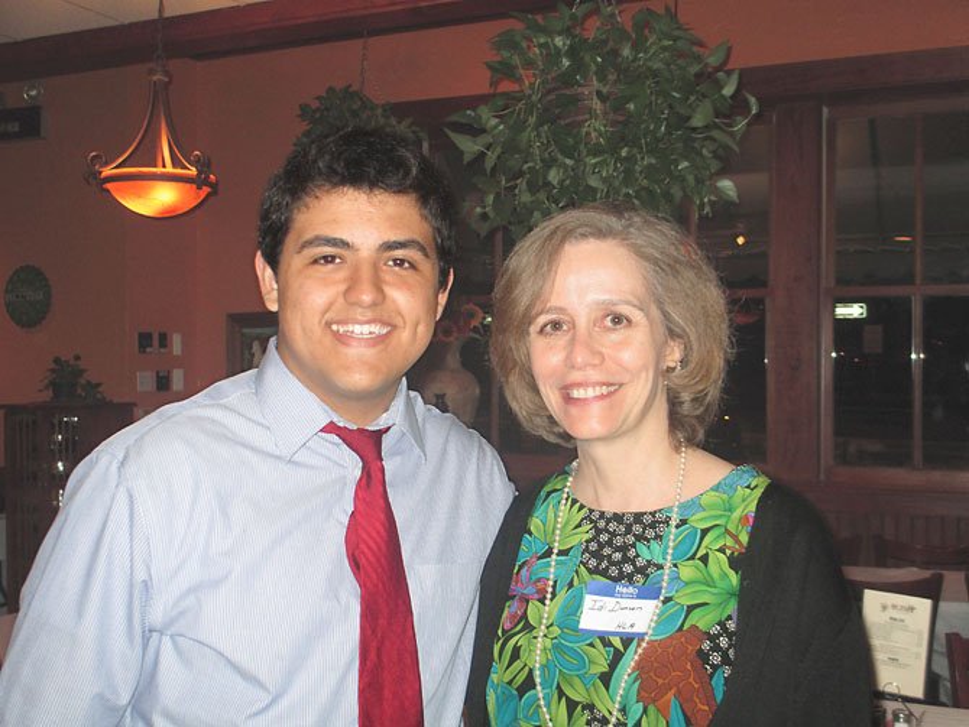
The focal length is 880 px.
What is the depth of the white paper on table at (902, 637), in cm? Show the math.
Edges: (897, 593), (898, 695)
True span ≈ 22.2 cm
Span in pixels = sqrt((898 - 897)^2 + (695 - 593)^2) = 102 px
Depth = focal length * true span / span in pixels = 880 * 22.2 / 102 = 191.5 cm
